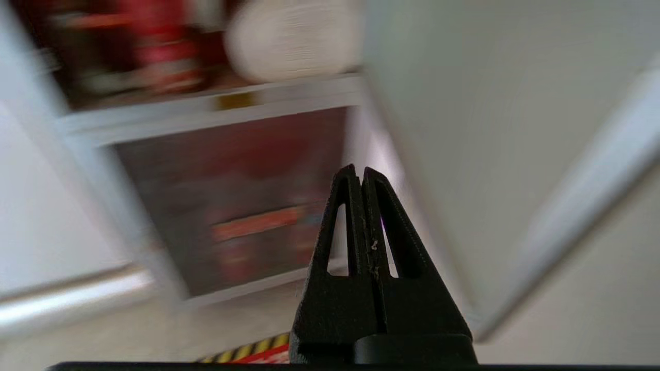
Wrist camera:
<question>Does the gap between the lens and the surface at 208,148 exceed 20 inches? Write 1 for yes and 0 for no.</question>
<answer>1</answer>
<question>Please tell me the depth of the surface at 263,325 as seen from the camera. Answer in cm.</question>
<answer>129.6 centimetres</answer>
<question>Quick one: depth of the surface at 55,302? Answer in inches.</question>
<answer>47.6 inches</answer>
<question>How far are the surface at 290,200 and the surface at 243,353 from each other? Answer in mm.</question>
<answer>660 millimetres</answer>
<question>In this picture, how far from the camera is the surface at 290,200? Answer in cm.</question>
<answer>97.1 centimetres</answer>
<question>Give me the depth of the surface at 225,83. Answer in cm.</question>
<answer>72.9 centimetres</answer>
